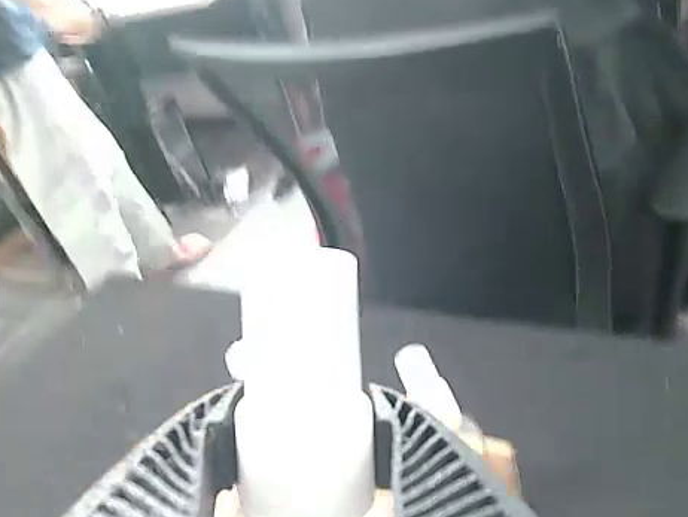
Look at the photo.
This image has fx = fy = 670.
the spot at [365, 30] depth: 62.7 centimetres
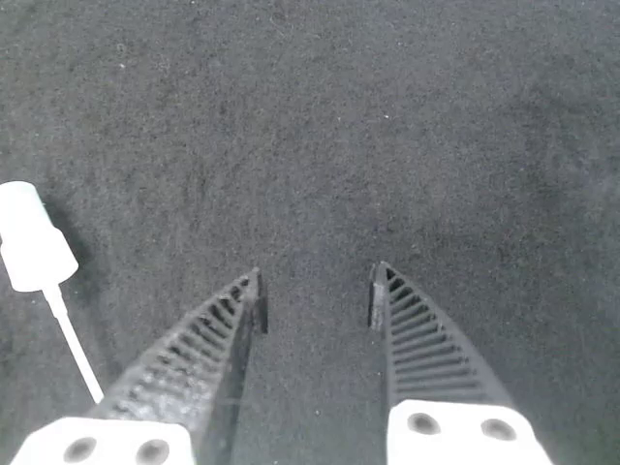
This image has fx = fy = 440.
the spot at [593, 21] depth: 19.6 centimetres
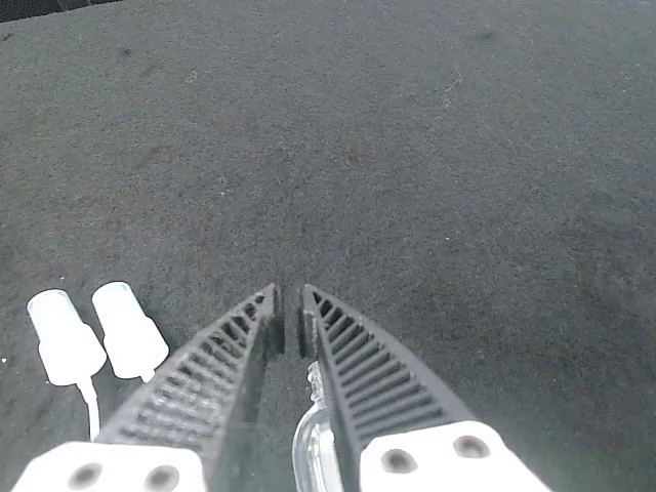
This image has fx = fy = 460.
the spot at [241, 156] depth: 27.1 centimetres
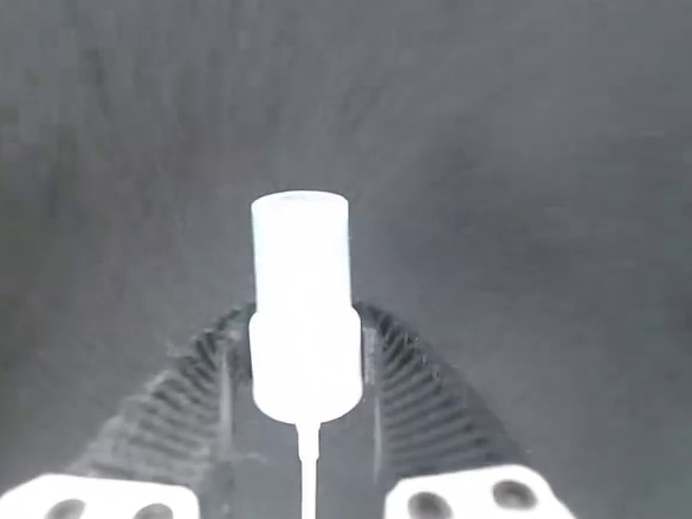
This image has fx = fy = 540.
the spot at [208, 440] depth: 8.9 centimetres
